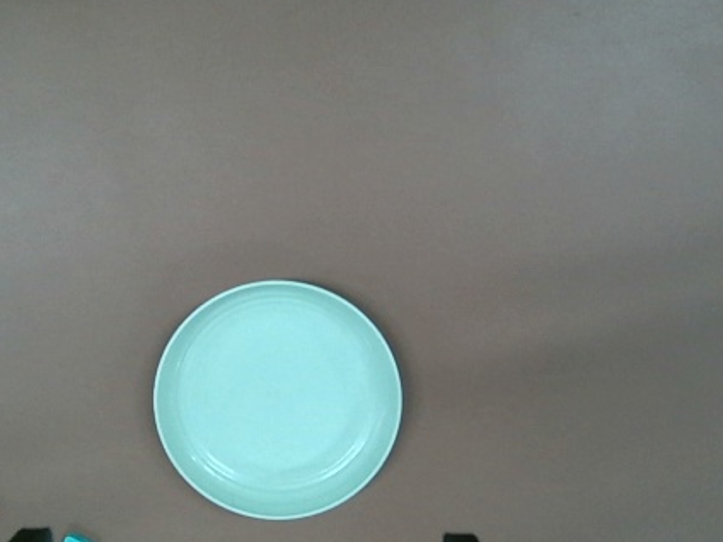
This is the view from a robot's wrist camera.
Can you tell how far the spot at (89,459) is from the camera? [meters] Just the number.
0.533
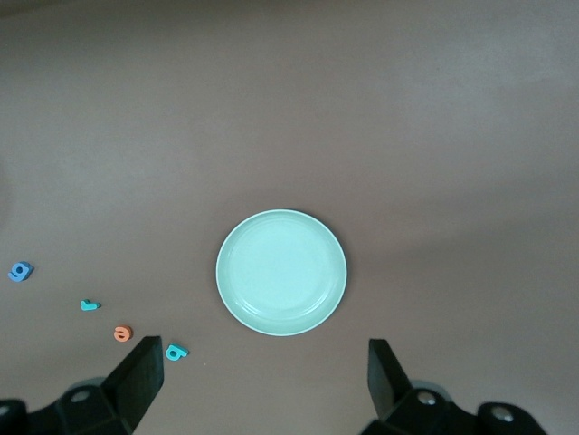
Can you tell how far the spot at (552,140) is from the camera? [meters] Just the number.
0.520
